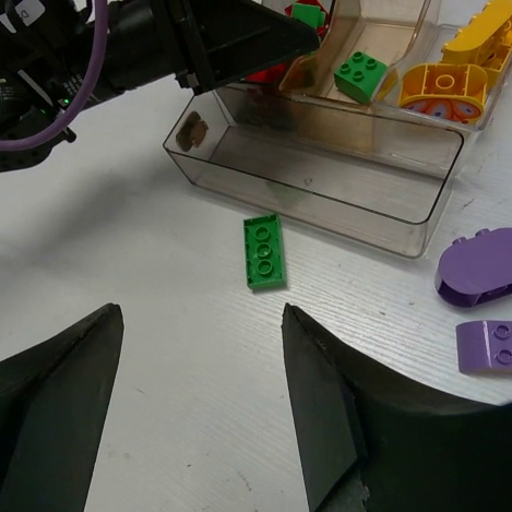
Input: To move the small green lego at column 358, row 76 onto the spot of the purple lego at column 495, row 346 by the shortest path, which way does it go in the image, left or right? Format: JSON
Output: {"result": "right"}
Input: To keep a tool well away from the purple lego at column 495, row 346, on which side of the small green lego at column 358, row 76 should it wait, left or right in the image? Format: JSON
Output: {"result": "left"}
